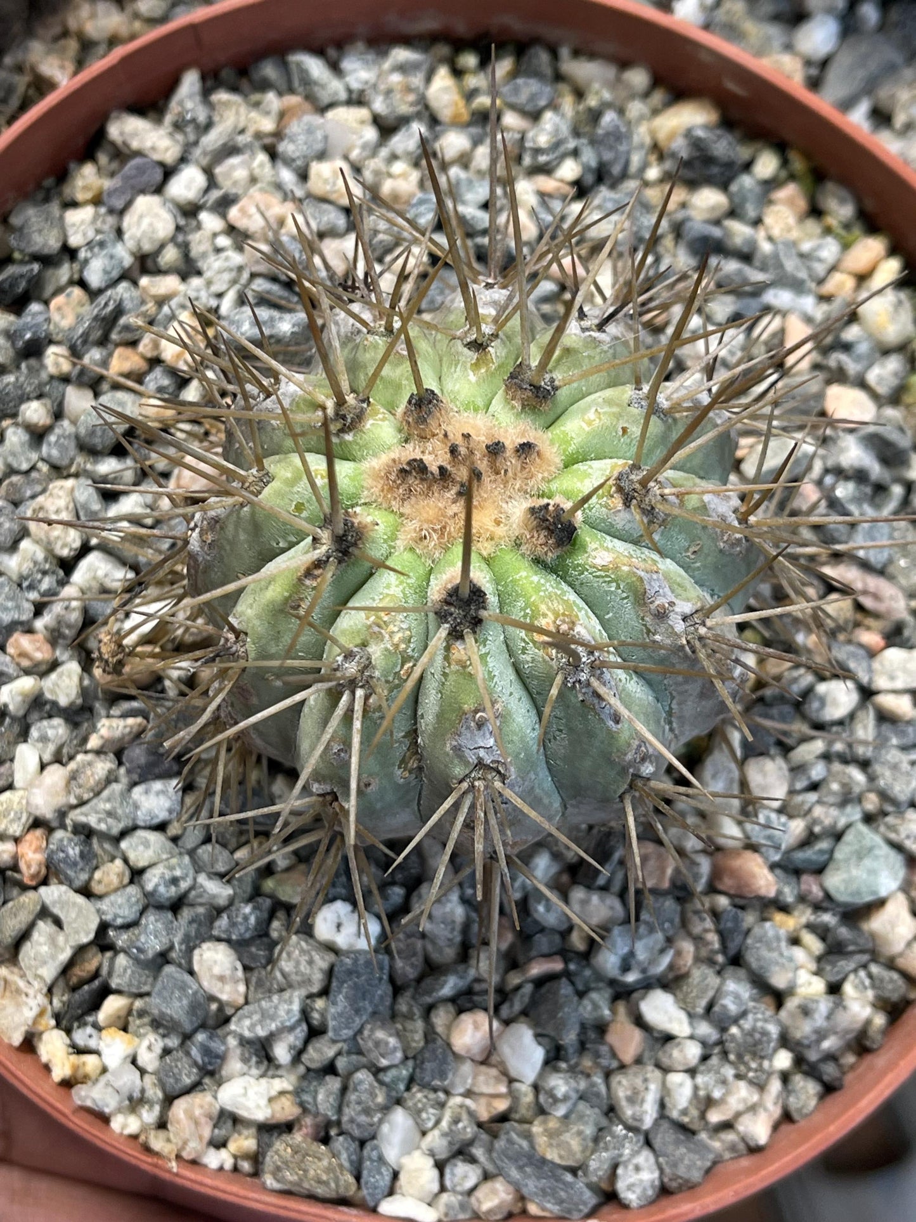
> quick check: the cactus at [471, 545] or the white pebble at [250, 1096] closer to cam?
Between the cactus at [471, 545] and the white pebble at [250, 1096], the one closer to the camera is the cactus.
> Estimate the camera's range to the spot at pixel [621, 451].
The distance between the lens and the spot at pixel [621, 451] is 18.3 cm.
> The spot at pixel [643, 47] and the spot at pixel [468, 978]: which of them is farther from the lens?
Of the spot at pixel [643, 47] and the spot at pixel [468, 978], the one with the larger depth is the spot at pixel [643, 47].
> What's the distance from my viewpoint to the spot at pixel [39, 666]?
The spot at pixel [39, 666] is at a depth of 22.7 cm.
